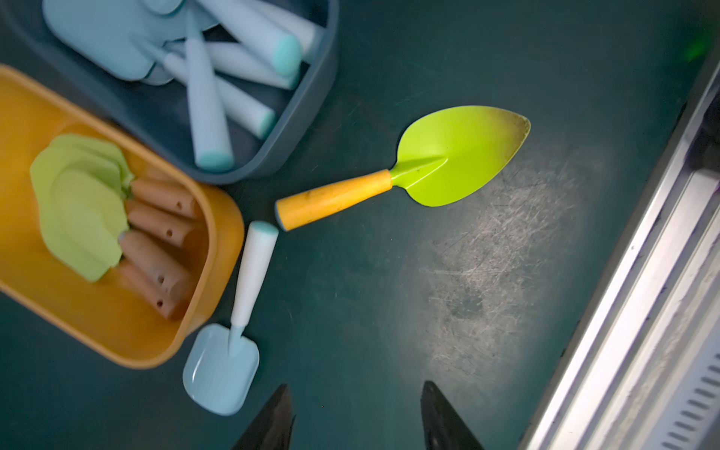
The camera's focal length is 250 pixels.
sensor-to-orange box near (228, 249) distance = 0.21 m
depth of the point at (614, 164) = 0.21 m
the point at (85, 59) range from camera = 0.21 m
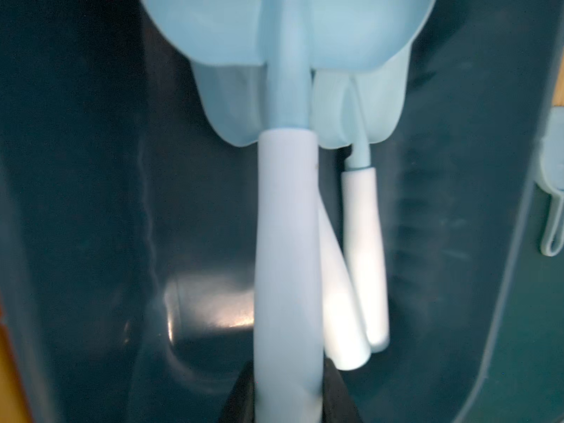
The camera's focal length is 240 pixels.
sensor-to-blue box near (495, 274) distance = 0.10 m
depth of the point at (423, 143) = 0.13 m
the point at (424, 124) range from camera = 0.13 m
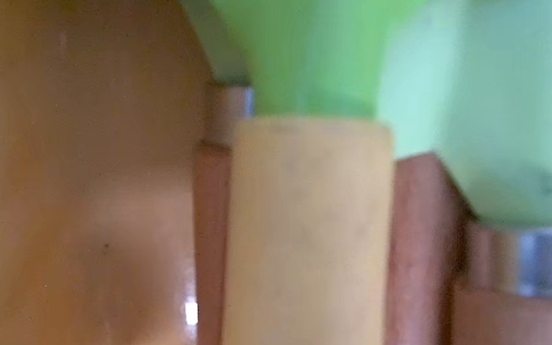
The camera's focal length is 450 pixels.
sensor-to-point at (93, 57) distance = 0.08 m
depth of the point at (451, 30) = 0.06 m
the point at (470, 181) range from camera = 0.06 m
